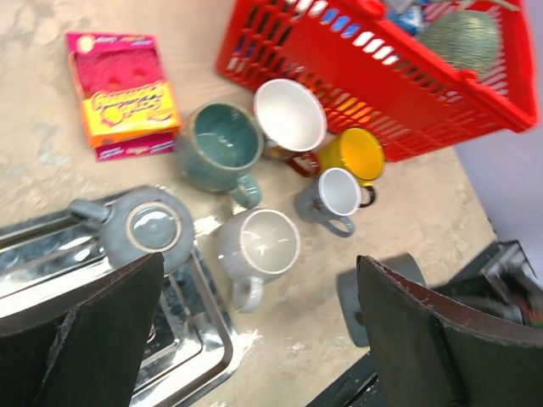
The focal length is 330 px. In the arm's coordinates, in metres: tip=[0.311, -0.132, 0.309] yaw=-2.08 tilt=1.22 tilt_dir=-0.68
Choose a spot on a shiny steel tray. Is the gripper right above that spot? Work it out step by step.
Shiny steel tray: pixel (52, 254)
Where the gripper would land: (164, 300)
Error right in the image ≈ -0.124 m
Error up in the image ≈ 0.043 m
Image right, in the arm's axes = (cos(yaw), sin(yaw)) = (cos(-2.08), sin(-2.08)) = (-0.487, -0.873)
Image up, in the arm's axes = (-sin(yaw), cos(yaw)) = (0.873, -0.487)
Move = error right × image right + error up × image up = -0.124 × (-0.487, -0.873) + 0.043 × (0.873, -0.487) = (0.098, 0.087) m
Target = tip + move = (0.311, -0.132) + (0.098, 0.087) = (0.409, -0.045) m
Distance to move = √(0.098² + 0.087²) = 0.131 m
Lined up (within 0.02 m)? 0.131 ≥ 0.02, so no
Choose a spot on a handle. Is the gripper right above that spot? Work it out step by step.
Handle: pixel (248, 288)
Where the gripper would land: (164, 300)
Error right in the image ≈ 0.089 m
Error up in the image ≈ 0.013 m
Image right, in the arm's axes = (cos(yaw), sin(yaw)) = (cos(-2.08), sin(-2.08)) = (-0.487, -0.873)
Image up, in the arm's axes = (-sin(yaw), cos(yaw)) = (0.873, -0.487)
Move = error right × image right + error up × image up = 0.089 × (-0.487, -0.873) + 0.013 × (0.873, -0.487) = (-0.032, -0.084) m
Target = tip + move = (0.311, -0.132) + (-0.032, -0.084) = (0.279, -0.216) m
Distance to move = √((-0.032)² + (-0.084)²) = 0.090 m
Lined up (within 0.02 m)? 0.090 ≥ 0.02, so no
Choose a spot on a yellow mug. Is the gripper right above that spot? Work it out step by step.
Yellow mug: pixel (355, 152)
Where the gripper would land: (164, 300)
Error right in the image ≈ 0.263 m
Error up in the image ≈ 0.236 m
Image right, in the arm's axes = (cos(yaw), sin(yaw)) = (cos(-2.08), sin(-2.08)) = (-0.487, -0.873)
Image up, in the arm's axes = (-sin(yaw), cos(yaw)) = (0.873, -0.487)
Move = error right × image right + error up × image up = 0.263 × (-0.487, -0.873) + 0.236 × (0.873, -0.487) = (0.078, -0.345) m
Target = tip + move = (0.311, -0.132) + (0.078, -0.345) = (0.389, -0.477) m
Distance to move = √(0.078² + (-0.345)²) = 0.354 m
Lined up (within 0.02 m)? 0.354 ≥ 0.02, so no
